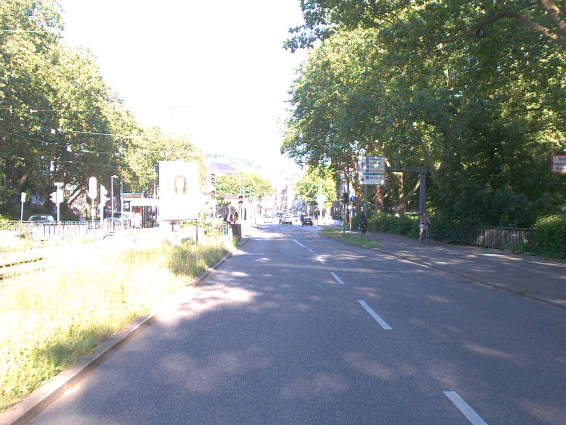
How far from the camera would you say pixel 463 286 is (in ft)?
47.6

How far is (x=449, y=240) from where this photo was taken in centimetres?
3303

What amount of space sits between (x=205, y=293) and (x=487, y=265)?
10597 mm

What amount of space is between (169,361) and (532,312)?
6.62m

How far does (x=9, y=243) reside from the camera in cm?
2626

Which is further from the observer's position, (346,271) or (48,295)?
(346,271)

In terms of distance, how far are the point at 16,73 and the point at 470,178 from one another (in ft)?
101

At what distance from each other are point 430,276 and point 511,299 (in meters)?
4.61

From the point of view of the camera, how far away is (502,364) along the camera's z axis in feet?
21.0

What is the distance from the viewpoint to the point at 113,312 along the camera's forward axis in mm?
8122

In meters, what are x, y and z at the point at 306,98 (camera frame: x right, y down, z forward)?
(1.84, -8.68, 48.63)

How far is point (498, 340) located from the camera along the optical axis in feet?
25.6

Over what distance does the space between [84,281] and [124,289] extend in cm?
61

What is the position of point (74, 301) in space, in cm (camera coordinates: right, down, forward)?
(-289, 118, 856)

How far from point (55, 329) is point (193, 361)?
5.31 ft

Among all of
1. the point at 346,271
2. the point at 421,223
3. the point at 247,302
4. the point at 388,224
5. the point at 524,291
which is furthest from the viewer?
the point at 388,224

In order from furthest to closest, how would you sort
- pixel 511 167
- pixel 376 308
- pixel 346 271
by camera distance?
pixel 511 167, pixel 346 271, pixel 376 308

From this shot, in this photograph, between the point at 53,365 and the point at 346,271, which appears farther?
the point at 346,271

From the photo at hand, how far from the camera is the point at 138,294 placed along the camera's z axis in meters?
10.3

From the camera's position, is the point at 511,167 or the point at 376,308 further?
the point at 511,167

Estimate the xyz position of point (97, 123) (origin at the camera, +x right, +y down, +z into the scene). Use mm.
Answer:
(-18861, -8665, 62705)

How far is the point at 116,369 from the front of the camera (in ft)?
20.5

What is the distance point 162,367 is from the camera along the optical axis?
6.37 m
